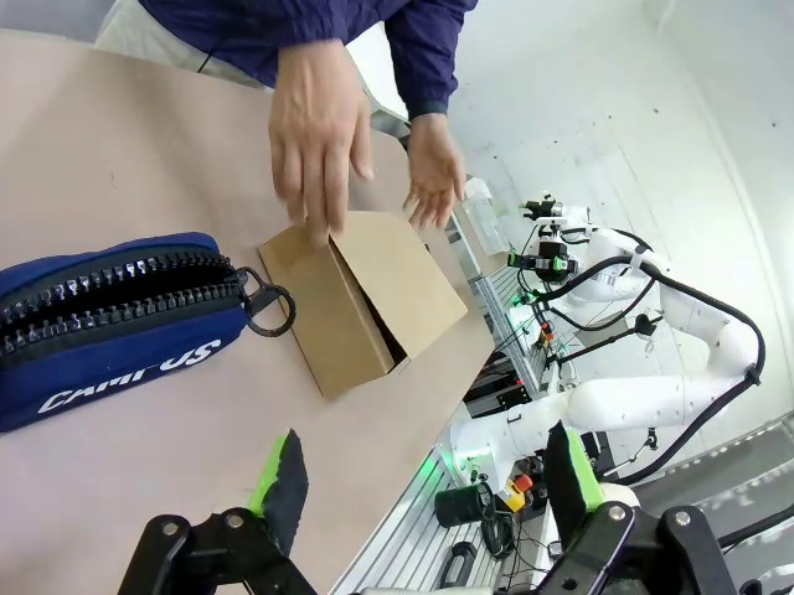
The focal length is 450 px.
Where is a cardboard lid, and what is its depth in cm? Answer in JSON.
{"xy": [381, 248], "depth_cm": 53.2}
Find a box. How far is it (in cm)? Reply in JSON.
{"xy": [376, 300], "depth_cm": 45.1}
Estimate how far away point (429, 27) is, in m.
0.629
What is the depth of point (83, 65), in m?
0.327
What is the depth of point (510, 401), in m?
2.010
